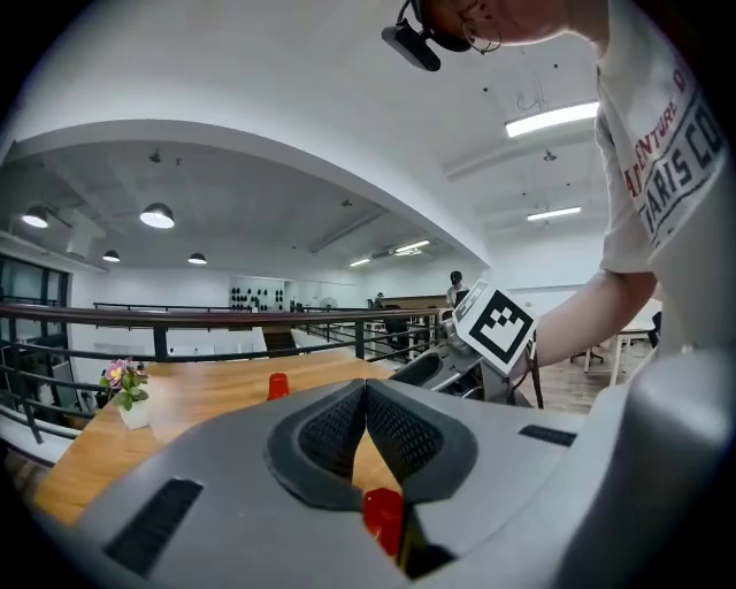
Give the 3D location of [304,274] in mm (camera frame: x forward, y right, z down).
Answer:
(5413, -1957, -695)

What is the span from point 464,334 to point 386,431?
0.108 m

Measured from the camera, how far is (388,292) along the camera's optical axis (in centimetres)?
602.6

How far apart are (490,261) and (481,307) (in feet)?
17.662

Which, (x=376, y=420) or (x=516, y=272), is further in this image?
(x=516, y=272)

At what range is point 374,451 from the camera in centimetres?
26.8

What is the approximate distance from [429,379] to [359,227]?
4710mm

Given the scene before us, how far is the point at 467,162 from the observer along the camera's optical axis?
7.543 feet

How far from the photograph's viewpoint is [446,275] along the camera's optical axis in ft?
16.696

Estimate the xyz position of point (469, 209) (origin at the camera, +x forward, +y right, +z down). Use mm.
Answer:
(3408, 2421, -1985)

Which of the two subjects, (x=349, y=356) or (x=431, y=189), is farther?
(x=431, y=189)

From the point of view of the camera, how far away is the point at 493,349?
0.133 metres

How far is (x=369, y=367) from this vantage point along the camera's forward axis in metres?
0.770

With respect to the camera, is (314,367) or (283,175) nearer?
(314,367)

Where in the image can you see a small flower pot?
[125,391]

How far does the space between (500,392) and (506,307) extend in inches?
3.32

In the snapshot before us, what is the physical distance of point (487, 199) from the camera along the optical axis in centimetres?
316.8

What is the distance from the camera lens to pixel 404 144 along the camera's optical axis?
1897 mm
